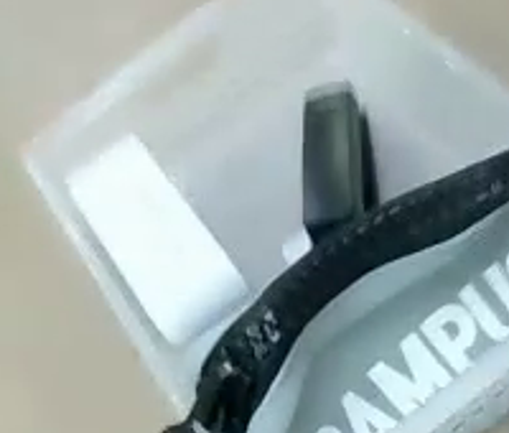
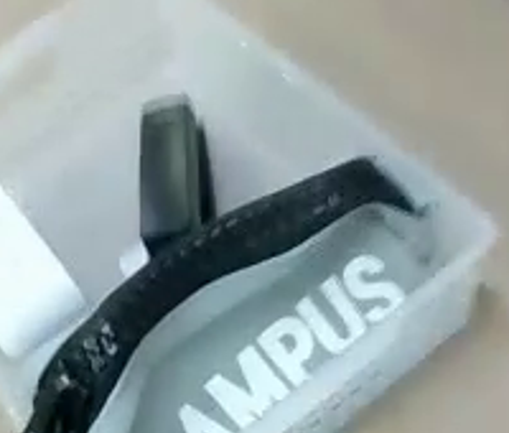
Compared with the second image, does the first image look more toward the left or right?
Left.
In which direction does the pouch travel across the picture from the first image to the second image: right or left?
Left.
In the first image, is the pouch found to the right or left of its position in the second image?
Right.
